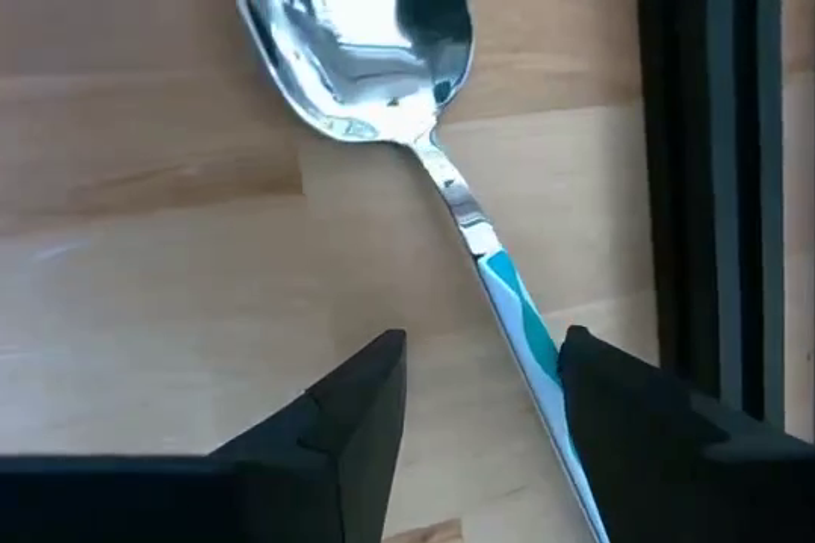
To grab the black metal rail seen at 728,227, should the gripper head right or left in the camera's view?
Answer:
right
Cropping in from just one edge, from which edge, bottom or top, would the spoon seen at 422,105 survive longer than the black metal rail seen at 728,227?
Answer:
bottom
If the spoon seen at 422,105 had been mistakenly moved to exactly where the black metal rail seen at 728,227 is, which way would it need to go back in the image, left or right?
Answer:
left
